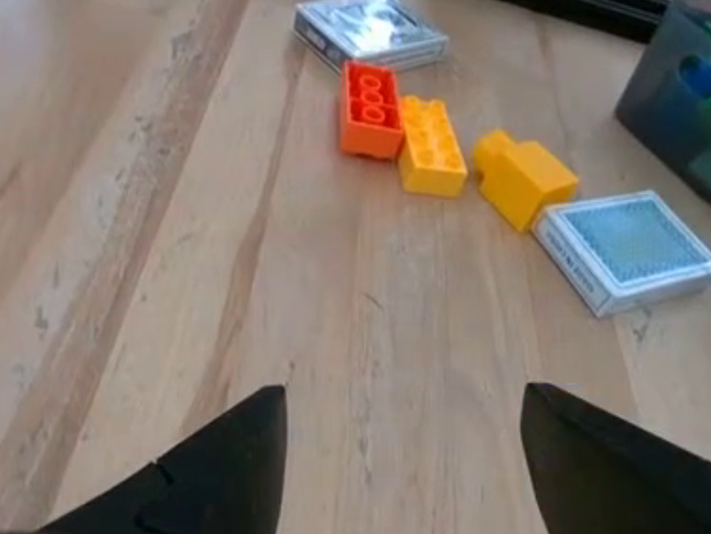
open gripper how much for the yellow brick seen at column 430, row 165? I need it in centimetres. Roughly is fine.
3 cm
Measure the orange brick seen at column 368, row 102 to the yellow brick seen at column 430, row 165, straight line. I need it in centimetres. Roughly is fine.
5 cm
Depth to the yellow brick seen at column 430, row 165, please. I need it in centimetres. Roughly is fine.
33 cm
